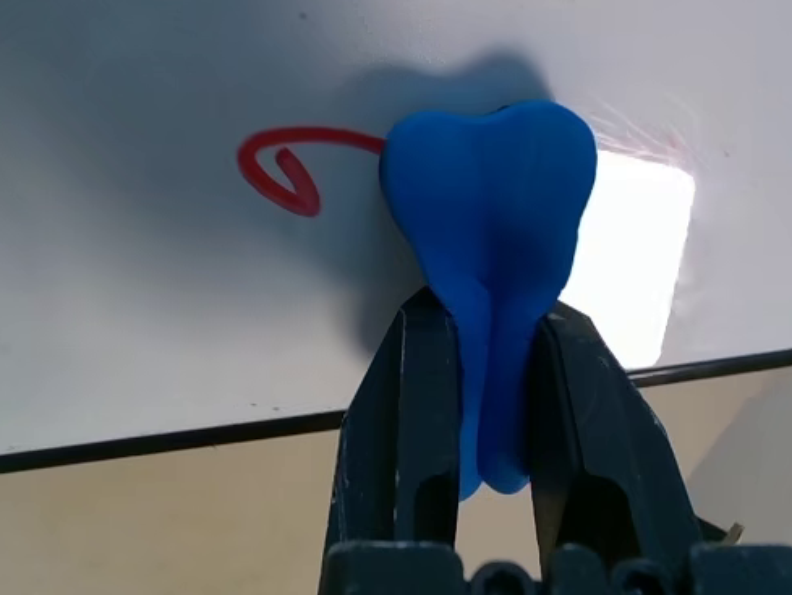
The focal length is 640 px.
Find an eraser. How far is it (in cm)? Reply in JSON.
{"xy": [488, 221], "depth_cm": 10.4}
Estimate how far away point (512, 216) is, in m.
0.104
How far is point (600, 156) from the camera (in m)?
0.127
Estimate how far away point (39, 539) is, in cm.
15.4
